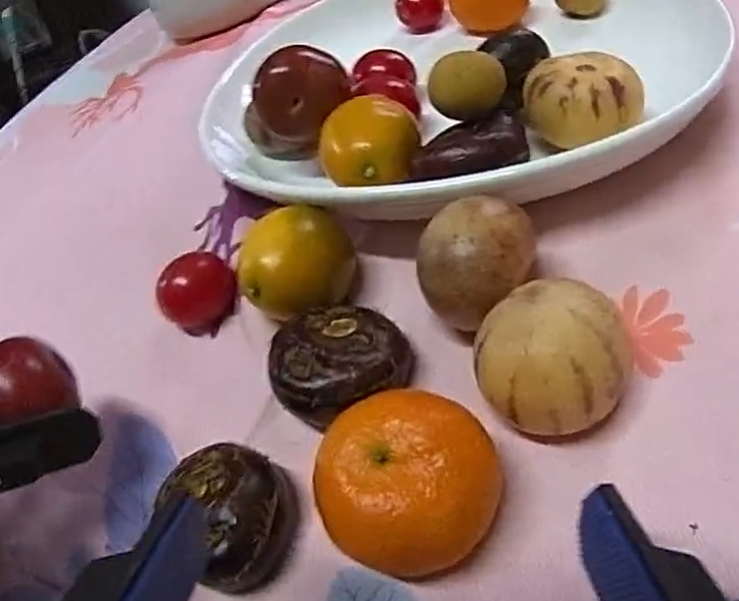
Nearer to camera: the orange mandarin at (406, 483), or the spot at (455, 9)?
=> Between the orange mandarin at (406, 483) and the spot at (455, 9), the one more in the foreground is the orange mandarin at (406, 483).
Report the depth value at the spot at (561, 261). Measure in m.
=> Seen from the camera, the spot at (561, 261) lies at a depth of 0.196 m.
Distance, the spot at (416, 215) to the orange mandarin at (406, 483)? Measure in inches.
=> As the crow flies, the spot at (416, 215) to the orange mandarin at (406, 483) is 4.0 in.
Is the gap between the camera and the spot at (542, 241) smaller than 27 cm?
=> Yes.
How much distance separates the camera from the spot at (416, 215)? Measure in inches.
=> In camera coordinates, the spot at (416, 215) has a depth of 8.0 in.
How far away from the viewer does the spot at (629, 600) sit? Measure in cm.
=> From where the picture was taken, the spot at (629, 600) is about 8.2 cm away.
